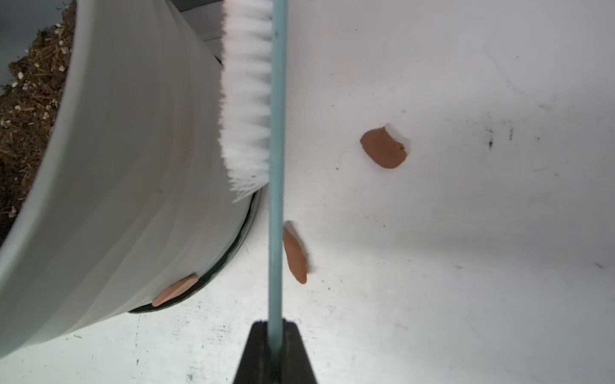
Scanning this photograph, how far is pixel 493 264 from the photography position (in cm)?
21.1

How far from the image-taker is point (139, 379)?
0.233m

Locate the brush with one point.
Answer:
[250,72]

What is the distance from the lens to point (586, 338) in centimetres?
20.2

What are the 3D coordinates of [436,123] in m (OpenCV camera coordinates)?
(0.093, -0.048, 0.228)

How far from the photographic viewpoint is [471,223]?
216 mm

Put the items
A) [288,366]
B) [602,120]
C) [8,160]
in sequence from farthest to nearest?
[602,120]
[8,160]
[288,366]

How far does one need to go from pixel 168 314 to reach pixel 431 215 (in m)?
0.220

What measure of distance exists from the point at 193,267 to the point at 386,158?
153 millimetres

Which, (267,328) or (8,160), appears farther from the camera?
(8,160)

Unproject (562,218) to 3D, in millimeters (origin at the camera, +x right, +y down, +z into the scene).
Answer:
(160, 14, 211)

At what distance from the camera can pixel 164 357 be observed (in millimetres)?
232

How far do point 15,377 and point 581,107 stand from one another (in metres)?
0.515

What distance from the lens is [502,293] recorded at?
209 millimetres

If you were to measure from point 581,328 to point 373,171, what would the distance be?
0.146 metres

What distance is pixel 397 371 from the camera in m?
0.210

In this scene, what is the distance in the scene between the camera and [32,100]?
16.6 centimetres

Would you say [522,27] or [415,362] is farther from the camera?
[522,27]
